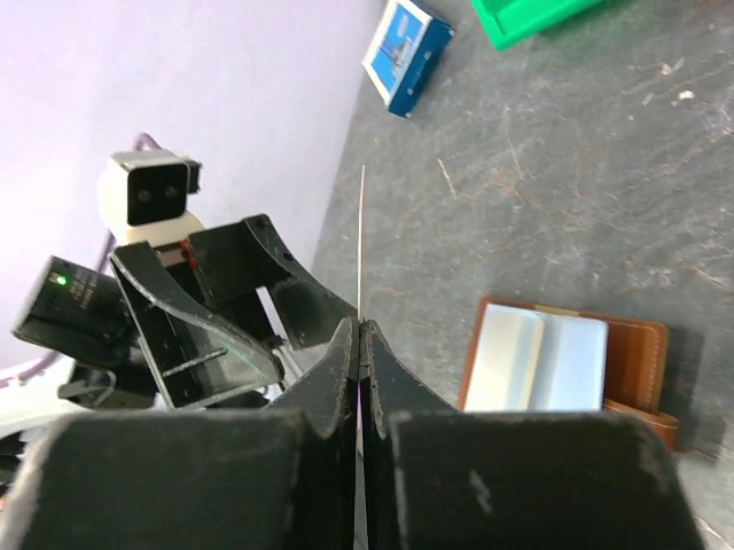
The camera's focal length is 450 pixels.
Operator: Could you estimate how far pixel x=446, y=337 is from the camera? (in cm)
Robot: 40.0 cm
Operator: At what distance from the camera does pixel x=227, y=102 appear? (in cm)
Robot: 77.1 cm
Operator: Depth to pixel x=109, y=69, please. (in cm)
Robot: 69.7 cm
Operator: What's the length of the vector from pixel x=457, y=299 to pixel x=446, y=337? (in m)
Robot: 0.035 m
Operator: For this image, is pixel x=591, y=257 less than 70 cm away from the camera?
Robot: yes
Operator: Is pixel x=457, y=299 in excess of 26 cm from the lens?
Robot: yes
